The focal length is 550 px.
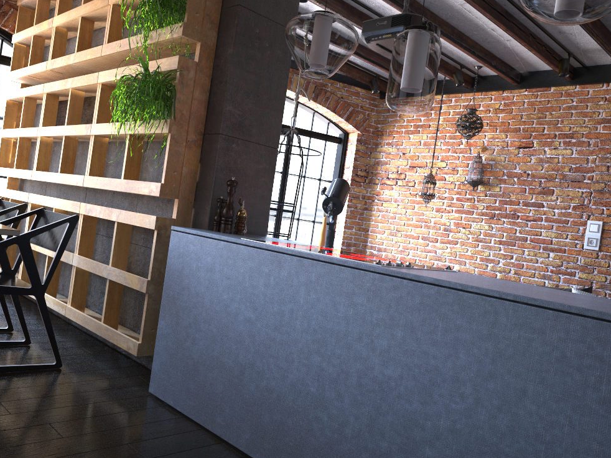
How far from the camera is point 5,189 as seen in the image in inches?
178

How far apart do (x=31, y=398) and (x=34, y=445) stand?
498 mm

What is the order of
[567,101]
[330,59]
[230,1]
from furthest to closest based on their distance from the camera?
[567,101]
[230,1]
[330,59]

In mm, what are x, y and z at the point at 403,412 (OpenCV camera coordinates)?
(299, 561, 1686)

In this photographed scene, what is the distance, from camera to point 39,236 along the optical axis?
10.2ft

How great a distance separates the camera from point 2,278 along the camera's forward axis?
2.97 meters

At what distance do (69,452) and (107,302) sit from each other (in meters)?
1.24

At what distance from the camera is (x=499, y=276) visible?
548 centimetres

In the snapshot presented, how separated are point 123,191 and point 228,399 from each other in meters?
1.41

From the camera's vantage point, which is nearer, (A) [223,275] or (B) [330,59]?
(A) [223,275]

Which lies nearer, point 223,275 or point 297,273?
point 297,273

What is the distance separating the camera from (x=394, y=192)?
6.47m

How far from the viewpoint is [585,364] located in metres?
1.34

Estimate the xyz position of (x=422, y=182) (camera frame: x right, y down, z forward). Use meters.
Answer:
(1.31, -0.53, 6.22)

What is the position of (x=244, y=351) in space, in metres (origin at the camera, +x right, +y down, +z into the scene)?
(-0.25, 0.50, 2.23)

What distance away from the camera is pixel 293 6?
3.09m

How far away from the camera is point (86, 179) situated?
3.44m

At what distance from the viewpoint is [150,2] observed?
2854mm

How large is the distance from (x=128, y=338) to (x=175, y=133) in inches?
43.2

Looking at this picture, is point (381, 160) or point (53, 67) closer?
point (53, 67)

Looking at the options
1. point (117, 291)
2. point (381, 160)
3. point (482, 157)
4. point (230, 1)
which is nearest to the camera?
point (230, 1)

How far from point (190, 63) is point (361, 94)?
160 inches

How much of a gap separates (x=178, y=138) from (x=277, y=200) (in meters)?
3.71
